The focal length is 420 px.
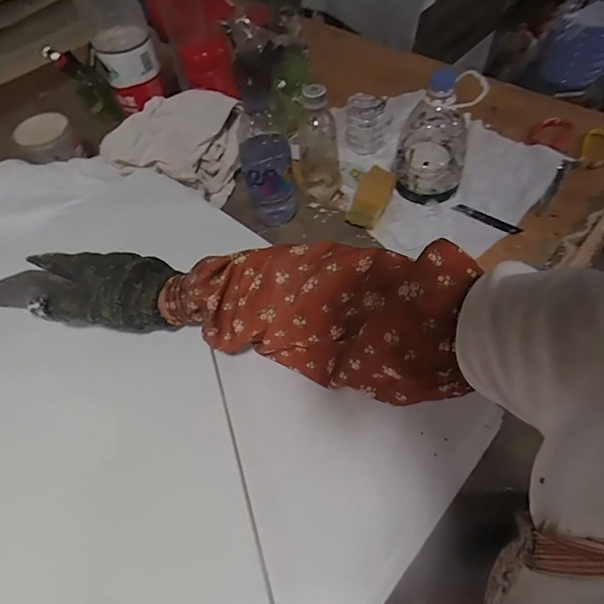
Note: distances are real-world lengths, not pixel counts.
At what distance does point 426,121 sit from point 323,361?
0.430m

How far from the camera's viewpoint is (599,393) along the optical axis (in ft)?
0.606

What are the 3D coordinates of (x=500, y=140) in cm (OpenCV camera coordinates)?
(32.3, -26.3, 67.4)

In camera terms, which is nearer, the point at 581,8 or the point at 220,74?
the point at 220,74

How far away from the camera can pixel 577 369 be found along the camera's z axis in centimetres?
18.9

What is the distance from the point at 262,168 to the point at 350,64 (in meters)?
0.611

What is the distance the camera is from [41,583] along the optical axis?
58.8 centimetres

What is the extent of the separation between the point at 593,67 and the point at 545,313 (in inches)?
62.22

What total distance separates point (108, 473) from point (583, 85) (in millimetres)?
1761

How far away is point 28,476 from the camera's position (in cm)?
64.3

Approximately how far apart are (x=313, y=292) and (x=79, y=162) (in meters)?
0.509

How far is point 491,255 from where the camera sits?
21.97 inches

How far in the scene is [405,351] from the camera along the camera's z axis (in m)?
0.261

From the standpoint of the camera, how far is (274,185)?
0.559 m

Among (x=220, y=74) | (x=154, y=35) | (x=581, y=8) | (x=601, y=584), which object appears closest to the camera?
(x=601, y=584)

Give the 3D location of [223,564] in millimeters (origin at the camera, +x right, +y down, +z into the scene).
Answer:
(-130, 437, 693)

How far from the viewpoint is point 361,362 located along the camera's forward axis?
287 mm

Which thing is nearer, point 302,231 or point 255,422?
point 255,422

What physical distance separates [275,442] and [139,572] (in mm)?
441

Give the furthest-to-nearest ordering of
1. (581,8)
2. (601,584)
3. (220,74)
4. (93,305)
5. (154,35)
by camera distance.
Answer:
(581,8)
(154,35)
(220,74)
(93,305)
(601,584)

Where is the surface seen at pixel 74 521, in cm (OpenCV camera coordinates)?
(-35.1, 34.0, 64.6)

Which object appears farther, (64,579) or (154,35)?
(154,35)

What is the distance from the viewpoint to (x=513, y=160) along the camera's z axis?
2.127 ft
